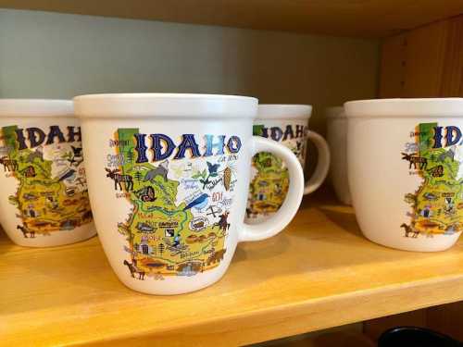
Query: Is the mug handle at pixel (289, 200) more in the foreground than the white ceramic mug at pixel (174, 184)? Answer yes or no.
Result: no
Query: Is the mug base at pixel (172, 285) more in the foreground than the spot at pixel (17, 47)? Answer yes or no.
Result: yes
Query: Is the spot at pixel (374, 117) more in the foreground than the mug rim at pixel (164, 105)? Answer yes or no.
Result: no
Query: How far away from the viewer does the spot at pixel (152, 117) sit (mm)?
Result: 311
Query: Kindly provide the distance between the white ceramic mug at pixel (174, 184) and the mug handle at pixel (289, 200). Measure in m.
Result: 0.088
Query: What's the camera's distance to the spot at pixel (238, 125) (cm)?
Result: 33.3
